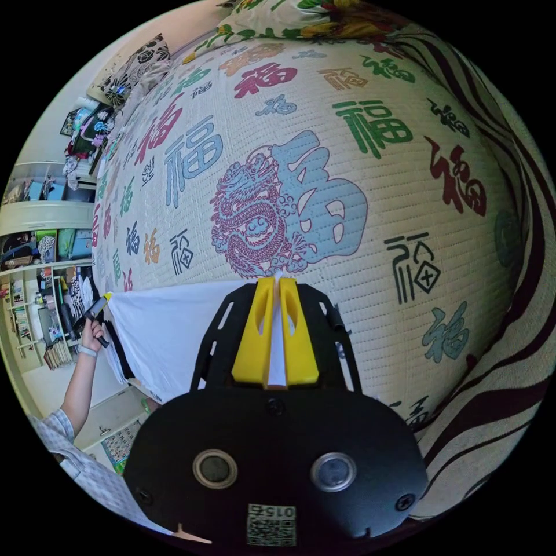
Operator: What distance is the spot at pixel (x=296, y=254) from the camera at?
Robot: 170 millimeters
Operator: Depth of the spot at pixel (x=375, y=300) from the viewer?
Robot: 153 millimeters
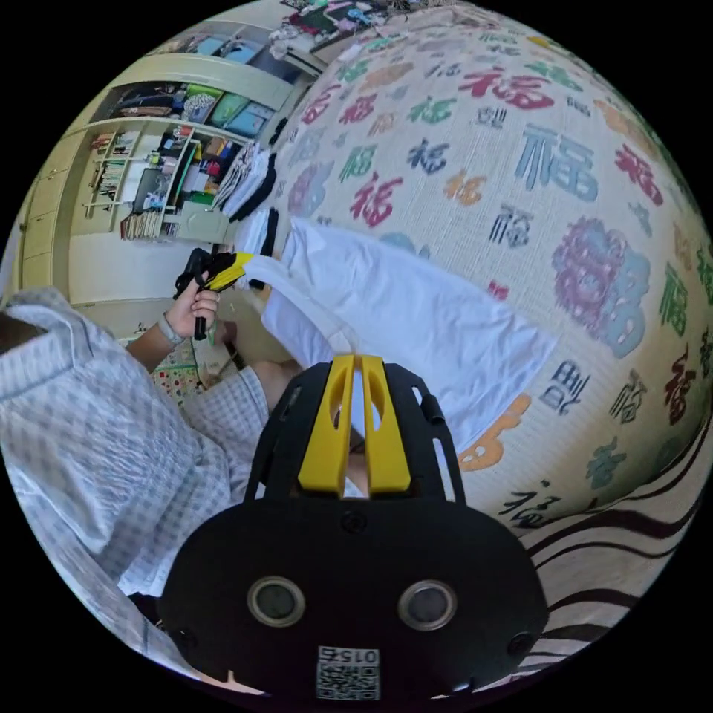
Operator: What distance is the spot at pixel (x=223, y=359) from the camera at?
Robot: 1796 millimeters
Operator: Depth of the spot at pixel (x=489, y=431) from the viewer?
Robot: 266 millimeters
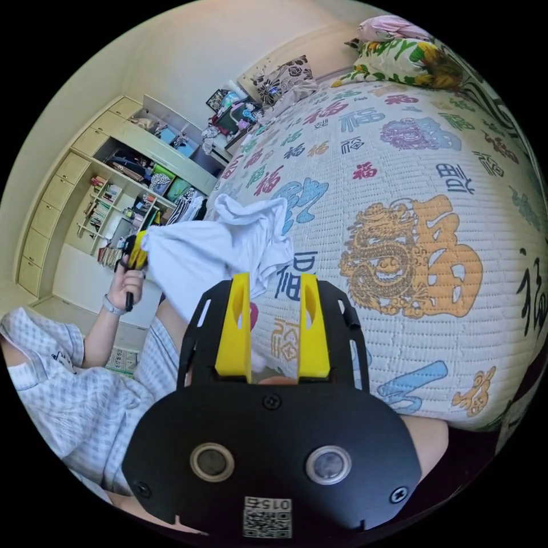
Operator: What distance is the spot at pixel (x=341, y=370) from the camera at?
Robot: 57 millimeters
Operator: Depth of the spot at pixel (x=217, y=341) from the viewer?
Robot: 69 millimeters
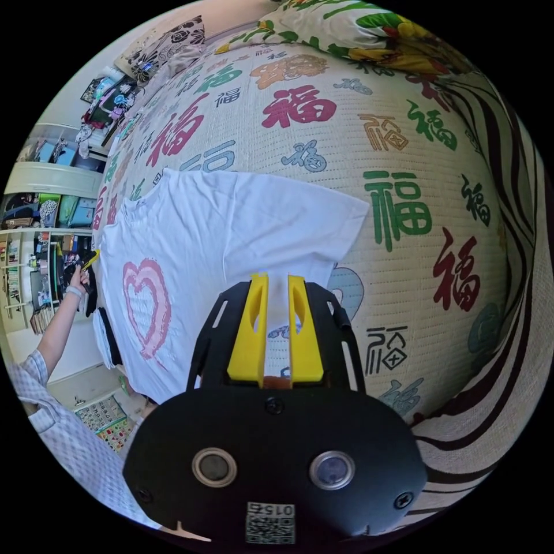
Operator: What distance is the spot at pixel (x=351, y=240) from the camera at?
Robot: 174 millimeters
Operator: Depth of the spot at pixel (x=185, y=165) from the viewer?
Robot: 232 millimeters
